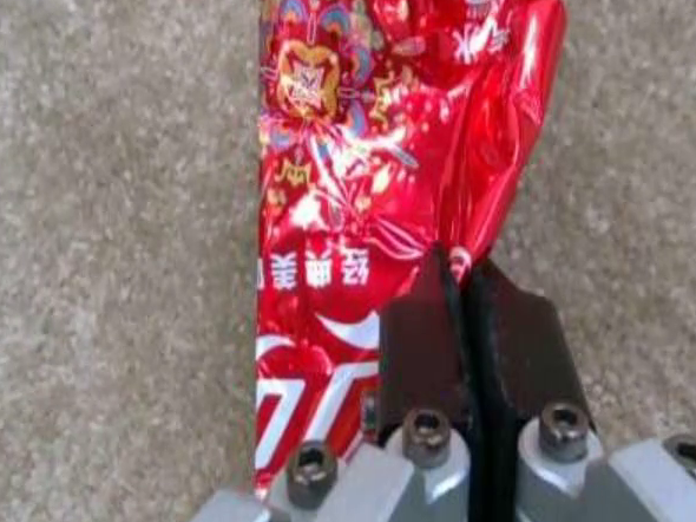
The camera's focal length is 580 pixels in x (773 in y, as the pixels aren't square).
Prompt: How far is it from the crushed red can at [391, 99] over to the surface at [195, 187]? I need it in meters. Reply in plain English.
Response: Estimated: 0.069 m.

Prompt: Let me know the depth of the crushed red can at [391, 99]. I need it in meters. Reply in plain English.
Response: About 0.137 m from the camera.

Prompt: Can you measure the surface at [225, 84] to the surface at [202, 131]? I need it in meters. Reply in plain English.
Response: Roughly 0.013 m.

Prompt: Which one is farther, camera-wise: the surface at [202, 131] or the surface at [326, 219]? Reply in plain English.
Response: The surface at [202, 131] is the more distant one.

Prompt: What's the camera depth reading for the surface at [225, 84]? I need it in meters. Reply in plain English.
Response: Somewhere near 0.178 m.

Prompt: Using depth, how far is the surface at [203, 344] from the surface at [326, 219]? I need it in meters. Reply in plain English.
Response: It's about 0.052 m.

Prompt: From the camera's point of view, which is nearer: the surface at [615, 112] or the surface at [165, 397]? Reply in plain English.
Response: Closer: the surface at [615, 112]

Prompt: Find the distance between the surface at [195, 187] and the camera. I need it in meters. Reply in plain English.
Response: 0.176 m from the camera.

